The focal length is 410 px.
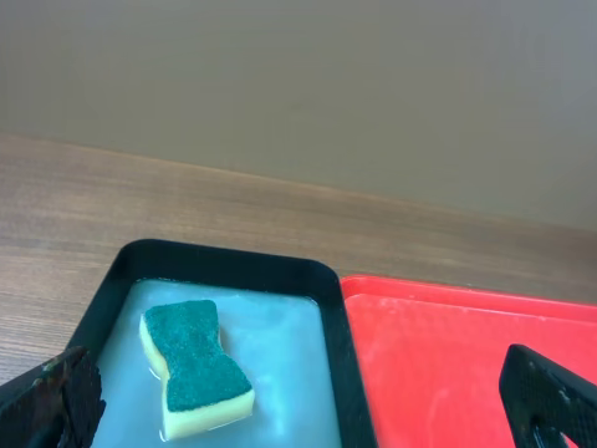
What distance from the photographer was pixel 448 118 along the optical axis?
0.587 m

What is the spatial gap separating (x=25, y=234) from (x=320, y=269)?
28.6 centimetres

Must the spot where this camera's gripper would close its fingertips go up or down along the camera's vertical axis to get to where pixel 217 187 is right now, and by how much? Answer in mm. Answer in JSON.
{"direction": "up", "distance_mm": 84}

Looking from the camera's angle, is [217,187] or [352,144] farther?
[352,144]

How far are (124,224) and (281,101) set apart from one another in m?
0.272

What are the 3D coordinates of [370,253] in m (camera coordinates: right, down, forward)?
(0.085, 0.035, 0.483)

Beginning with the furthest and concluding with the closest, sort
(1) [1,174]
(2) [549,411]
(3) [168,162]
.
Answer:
(3) [168,162] → (1) [1,174] → (2) [549,411]

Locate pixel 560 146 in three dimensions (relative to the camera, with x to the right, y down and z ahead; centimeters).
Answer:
(40.3, -12.0, 61.4)

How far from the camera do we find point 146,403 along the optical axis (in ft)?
0.850

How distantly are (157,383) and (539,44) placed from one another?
606mm

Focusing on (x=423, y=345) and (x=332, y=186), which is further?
(x=332, y=186)

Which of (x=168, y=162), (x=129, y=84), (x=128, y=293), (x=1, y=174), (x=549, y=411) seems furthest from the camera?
(x=168, y=162)

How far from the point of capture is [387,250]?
0.497 m

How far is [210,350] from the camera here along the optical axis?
0.900 ft

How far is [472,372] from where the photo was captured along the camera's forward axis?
0.340 meters

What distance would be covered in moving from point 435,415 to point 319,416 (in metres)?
0.091

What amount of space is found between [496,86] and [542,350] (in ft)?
1.201

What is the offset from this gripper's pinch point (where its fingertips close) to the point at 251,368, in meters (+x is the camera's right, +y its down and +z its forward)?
(-0.034, 0.074, 0.204)

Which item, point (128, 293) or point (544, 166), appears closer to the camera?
point (128, 293)

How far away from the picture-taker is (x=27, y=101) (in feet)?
1.827

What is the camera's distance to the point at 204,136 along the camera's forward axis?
0.589 m

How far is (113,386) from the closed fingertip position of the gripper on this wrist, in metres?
0.221

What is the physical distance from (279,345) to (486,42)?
47.9 cm

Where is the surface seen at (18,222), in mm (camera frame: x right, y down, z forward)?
(-281, -2, 402)

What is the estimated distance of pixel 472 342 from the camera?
373 millimetres

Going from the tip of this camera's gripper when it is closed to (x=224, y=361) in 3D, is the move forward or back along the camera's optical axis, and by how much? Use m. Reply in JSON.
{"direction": "forward", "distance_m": 0.171}

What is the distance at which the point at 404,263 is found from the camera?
47.9 cm
